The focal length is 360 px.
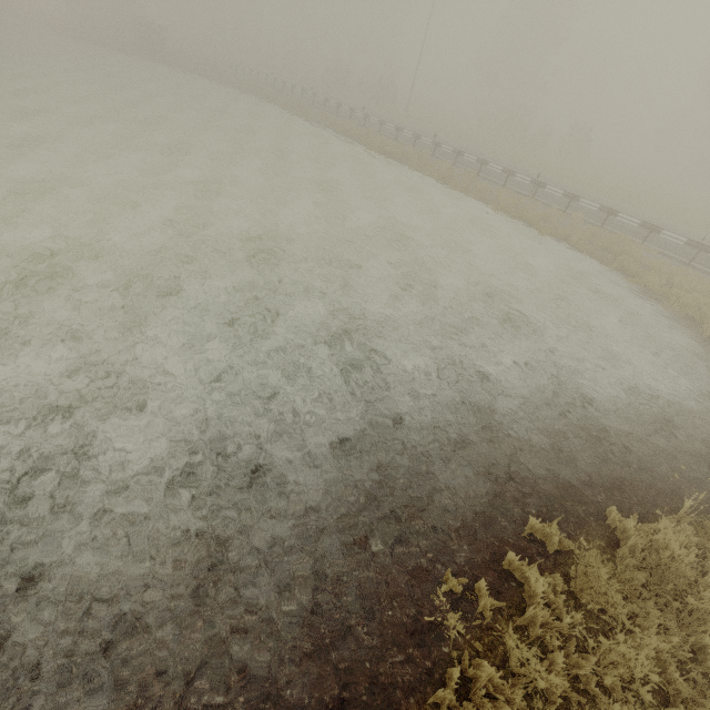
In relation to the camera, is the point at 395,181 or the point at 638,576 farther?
the point at 395,181

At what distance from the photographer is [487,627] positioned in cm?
412

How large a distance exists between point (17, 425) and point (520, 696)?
7.13 meters

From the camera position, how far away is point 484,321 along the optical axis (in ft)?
32.0

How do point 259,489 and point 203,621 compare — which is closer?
point 203,621

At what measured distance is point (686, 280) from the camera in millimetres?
13078

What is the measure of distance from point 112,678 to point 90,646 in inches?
15.5

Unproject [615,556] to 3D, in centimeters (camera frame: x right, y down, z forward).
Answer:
(371, 287, 506)

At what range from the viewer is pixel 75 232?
9938mm

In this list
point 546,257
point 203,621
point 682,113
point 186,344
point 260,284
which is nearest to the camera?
point 203,621

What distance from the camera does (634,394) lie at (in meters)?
8.26

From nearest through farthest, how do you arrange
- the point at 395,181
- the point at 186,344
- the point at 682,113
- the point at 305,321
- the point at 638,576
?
the point at 638,576 < the point at 186,344 < the point at 305,321 < the point at 395,181 < the point at 682,113

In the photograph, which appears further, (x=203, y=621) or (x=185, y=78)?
(x=185, y=78)

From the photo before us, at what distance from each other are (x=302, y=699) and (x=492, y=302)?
9.96 meters

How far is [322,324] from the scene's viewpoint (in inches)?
328

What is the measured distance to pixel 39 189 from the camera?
464 inches

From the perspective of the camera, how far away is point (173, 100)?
26.6m

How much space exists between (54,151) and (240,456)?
1738 cm

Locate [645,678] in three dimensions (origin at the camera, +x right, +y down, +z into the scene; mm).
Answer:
(2964, 3304, 3627)

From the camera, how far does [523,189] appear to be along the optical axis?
2092cm
